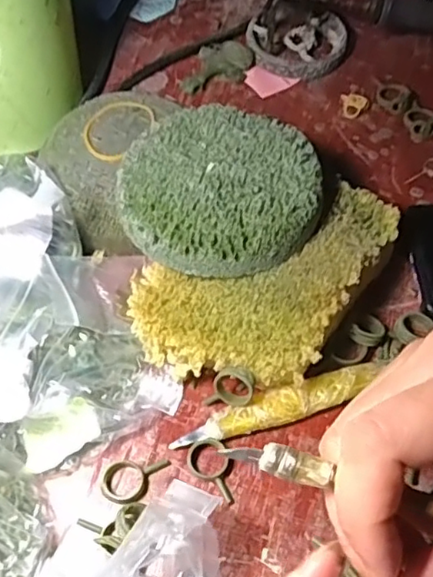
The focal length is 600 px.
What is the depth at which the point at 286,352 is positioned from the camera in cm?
29.2

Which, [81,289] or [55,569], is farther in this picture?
[81,289]

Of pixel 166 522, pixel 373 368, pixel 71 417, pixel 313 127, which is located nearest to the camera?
pixel 166 522

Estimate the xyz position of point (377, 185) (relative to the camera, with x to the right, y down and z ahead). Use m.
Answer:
(0.101, -0.062, 0.395)

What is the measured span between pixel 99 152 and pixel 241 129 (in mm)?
84

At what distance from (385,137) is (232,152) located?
0.143 m

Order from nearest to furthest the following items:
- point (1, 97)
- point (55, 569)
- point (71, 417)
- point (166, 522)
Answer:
point (166, 522) < point (55, 569) < point (71, 417) < point (1, 97)

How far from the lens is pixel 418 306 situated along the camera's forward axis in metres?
0.342

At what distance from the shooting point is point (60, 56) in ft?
1.241

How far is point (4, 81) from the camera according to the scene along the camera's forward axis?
36.1 cm

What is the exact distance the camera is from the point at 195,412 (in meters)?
0.309

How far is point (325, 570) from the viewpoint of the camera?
18.6cm

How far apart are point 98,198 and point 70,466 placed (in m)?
0.148

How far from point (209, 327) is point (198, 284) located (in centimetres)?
2.5

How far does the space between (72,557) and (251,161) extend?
8.33 inches

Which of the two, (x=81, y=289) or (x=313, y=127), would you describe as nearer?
(x=81, y=289)

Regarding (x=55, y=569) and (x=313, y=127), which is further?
(x=313, y=127)

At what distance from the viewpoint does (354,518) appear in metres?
0.166

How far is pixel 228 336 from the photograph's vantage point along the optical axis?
11.64 inches

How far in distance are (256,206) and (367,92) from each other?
7.15 inches

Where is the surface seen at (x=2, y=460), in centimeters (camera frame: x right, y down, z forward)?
(-9.9, 8.0, 26.9)

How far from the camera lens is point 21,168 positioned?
0.340 meters

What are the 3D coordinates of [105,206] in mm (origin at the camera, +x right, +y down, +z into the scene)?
(-61, -43, 343)
